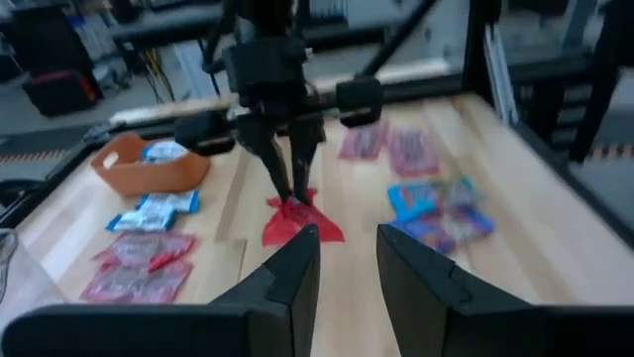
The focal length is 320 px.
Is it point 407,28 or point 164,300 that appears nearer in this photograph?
point 164,300

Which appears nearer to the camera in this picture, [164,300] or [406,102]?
[164,300]

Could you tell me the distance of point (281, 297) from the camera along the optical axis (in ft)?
0.198

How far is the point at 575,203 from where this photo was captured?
1.082 feet

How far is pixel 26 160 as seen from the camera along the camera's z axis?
108.18 inches

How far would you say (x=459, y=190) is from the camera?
0.361m

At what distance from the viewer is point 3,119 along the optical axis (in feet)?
11.886

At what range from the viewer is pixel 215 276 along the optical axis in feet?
1.091

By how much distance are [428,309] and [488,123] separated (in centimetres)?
48.4

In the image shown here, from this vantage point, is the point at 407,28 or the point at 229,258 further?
the point at 407,28

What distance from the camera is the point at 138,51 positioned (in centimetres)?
91.7

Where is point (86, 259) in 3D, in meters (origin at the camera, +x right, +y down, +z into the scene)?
(-0.281, 0.094, 0.383)

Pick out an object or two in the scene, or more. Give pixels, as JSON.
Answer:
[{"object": "red candy", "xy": [298, 218]}]

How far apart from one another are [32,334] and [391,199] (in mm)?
358

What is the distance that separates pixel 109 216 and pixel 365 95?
39.4cm

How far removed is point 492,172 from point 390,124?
0.181 metres

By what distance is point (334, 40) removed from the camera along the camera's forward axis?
86.0 centimetres

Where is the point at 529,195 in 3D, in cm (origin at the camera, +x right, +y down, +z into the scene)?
(23.0, 1.6, 34.9)
